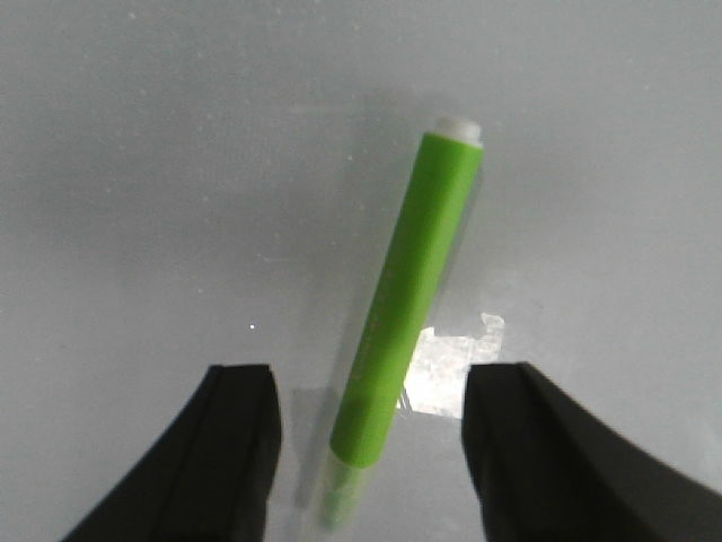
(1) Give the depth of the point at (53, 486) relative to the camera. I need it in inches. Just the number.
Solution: 6.6
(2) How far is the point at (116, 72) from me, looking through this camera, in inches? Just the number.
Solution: 5.7
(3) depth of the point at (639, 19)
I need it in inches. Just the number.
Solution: 5.6
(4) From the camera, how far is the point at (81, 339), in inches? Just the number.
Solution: 6.3
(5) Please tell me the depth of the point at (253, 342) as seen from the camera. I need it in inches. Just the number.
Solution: 6.3
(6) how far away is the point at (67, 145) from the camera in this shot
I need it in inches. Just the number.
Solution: 5.8
